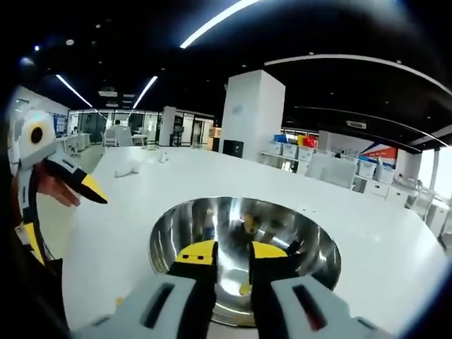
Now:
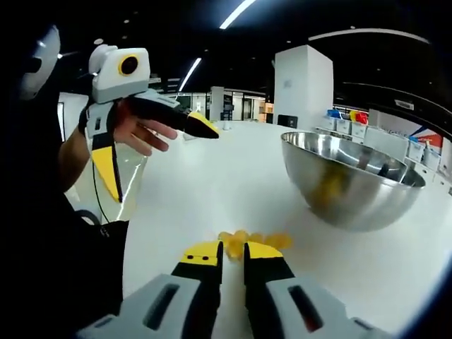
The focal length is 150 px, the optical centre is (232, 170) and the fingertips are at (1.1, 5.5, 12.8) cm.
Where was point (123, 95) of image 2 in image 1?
[39, 160]
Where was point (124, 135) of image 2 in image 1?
[48, 190]
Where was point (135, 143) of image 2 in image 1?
[57, 196]
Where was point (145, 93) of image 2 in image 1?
[55, 154]
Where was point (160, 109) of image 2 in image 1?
[64, 172]
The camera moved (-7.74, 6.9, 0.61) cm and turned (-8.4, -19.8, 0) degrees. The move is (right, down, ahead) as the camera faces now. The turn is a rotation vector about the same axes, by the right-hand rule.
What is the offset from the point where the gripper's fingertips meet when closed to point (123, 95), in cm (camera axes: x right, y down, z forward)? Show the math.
Match in image 1: (39, 160)
Lens distortion: too large to triangulate
Depth by eye ≈ 13.3 cm
Right of the camera ≈ -13.7 cm
Down from the camera ≈ -9.5 cm
Offset = (right, down, depth) - fingertips = (-13.7, -9.5, 13.3) - (1.1, 5.5, 12.8) = (-14.8, -15.0, 0.5) cm
Between the fingers? no
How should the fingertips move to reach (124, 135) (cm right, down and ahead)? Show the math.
Match in image 1: (48, 190)
Lens distortion: too large to triangulate
Depth by eye ≈ 18.6 cm
Right of the camera ≈ -17.1 cm
Down from the camera ≈ -5.5 cm
Offset = (right, down, depth) - fingertips = (-17.1, -5.5, 18.6) - (1.1, 5.5, 12.8) = (-18.2, -11.0, 5.8) cm
Between the fingers? no
